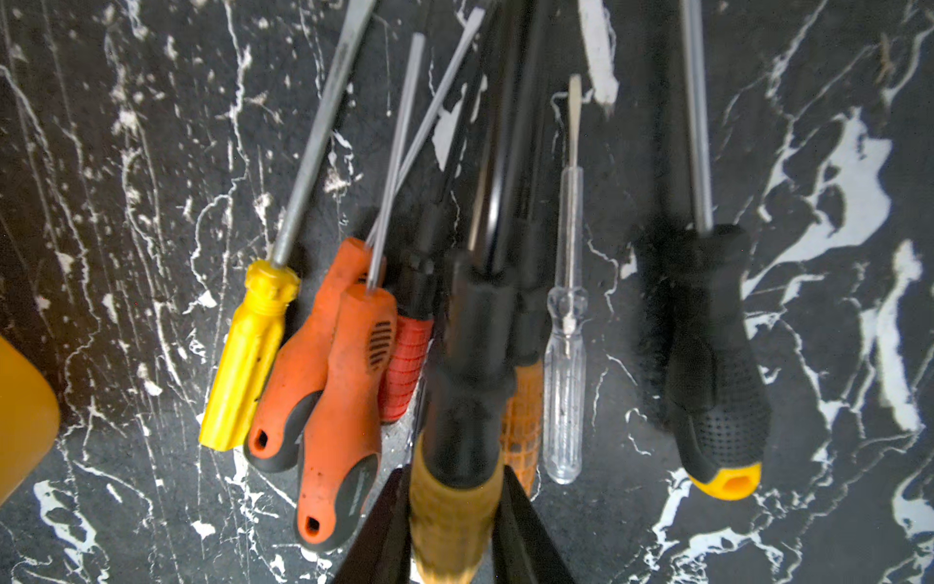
For alignment with the screwdriver seen at (562, 427), what lateral step should the arm take (mm)? A rough figure will do. Just the number. Count right as positive.
+38

Work out how far the screwdriver seen at (562, 427) is from the camera's viewpoint. Report lengths in mm. A rough figure will do. Just the number.
118

